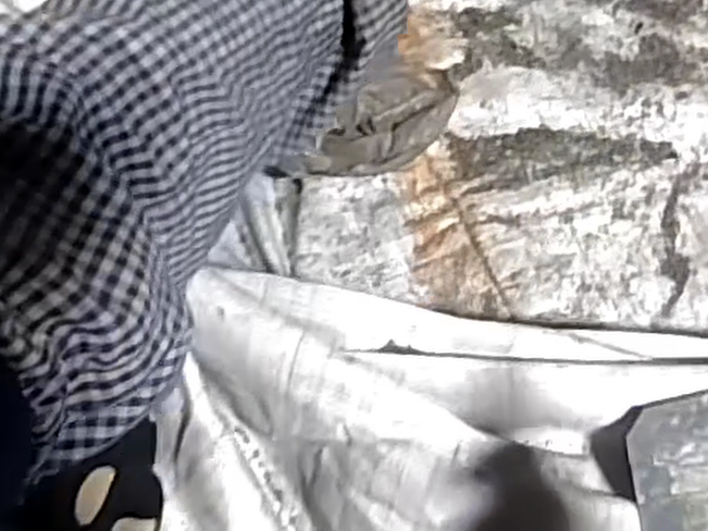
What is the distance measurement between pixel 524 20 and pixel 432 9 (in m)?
0.072

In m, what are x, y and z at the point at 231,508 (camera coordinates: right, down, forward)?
(-0.068, 0.134, 0.500)

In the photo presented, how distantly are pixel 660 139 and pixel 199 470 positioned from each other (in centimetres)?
39.8

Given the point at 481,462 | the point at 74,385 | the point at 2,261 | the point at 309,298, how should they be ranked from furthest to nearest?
the point at 309,298 > the point at 481,462 > the point at 74,385 > the point at 2,261

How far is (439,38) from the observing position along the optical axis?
25.20 inches

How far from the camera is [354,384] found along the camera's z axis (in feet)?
1.531

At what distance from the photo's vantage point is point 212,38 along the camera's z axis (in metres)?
0.307

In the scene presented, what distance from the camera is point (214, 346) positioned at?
498 millimetres

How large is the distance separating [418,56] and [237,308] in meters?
0.263

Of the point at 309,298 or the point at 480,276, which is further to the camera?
the point at 480,276

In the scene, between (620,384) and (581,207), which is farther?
(581,207)

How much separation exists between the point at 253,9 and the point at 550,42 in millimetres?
371

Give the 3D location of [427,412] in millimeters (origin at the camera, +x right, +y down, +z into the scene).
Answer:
(39, 76, 460)

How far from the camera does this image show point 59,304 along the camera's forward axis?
0.706 feet

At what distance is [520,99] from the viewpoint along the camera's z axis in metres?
0.628

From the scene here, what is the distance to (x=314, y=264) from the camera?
63.9cm

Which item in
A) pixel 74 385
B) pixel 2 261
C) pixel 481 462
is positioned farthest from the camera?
pixel 481 462

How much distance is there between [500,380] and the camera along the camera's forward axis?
48.0cm

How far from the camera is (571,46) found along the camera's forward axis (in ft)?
2.076

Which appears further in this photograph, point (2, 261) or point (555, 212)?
point (555, 212)

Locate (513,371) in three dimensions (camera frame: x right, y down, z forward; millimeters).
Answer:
(89, 58, 479)

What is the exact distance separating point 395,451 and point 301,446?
2.75 inches
